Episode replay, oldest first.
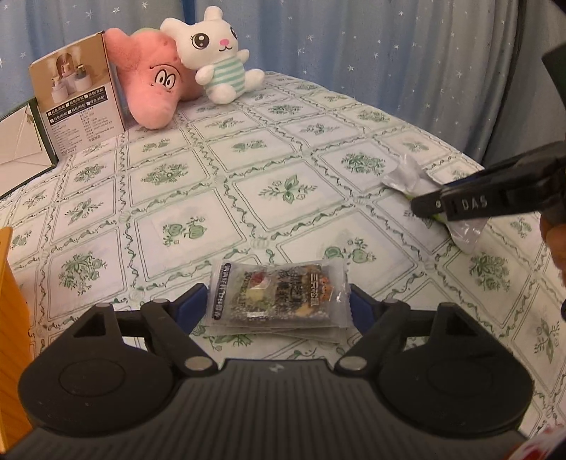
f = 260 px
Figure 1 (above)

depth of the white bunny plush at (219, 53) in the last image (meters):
0.354
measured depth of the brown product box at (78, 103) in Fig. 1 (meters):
0.295
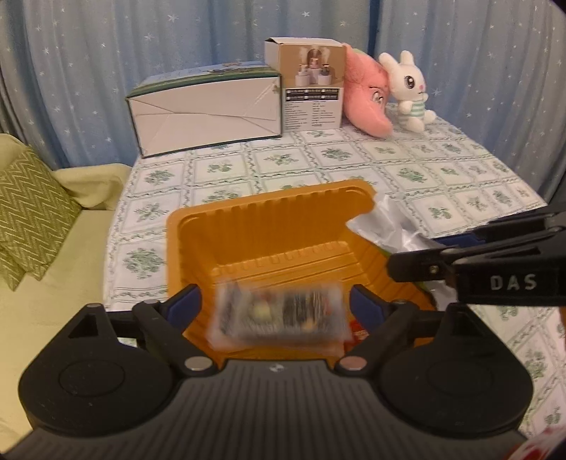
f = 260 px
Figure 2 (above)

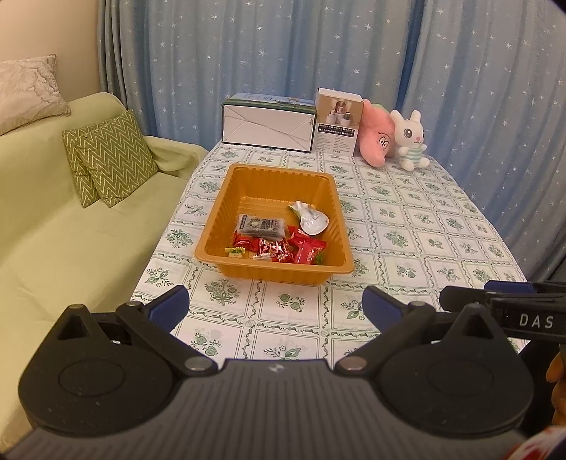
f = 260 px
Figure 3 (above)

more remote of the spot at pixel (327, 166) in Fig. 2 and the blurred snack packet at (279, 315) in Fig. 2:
spot at pixel (327, 166) in Fig. 2
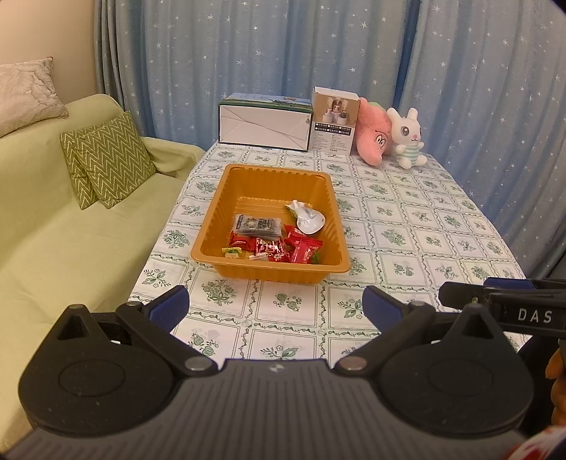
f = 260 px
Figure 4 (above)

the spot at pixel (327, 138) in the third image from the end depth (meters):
0.490
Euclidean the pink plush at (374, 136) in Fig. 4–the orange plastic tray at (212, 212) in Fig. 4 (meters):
0.575
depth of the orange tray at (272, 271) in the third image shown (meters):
0.360
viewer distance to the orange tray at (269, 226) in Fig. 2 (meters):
0.269
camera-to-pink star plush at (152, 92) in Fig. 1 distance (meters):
0.333
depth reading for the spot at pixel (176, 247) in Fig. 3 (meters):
0.428
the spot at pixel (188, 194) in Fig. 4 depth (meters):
0.544
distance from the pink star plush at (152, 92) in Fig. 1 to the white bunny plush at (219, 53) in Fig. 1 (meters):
0.123
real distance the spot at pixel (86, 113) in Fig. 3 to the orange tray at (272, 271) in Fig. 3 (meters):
1.257
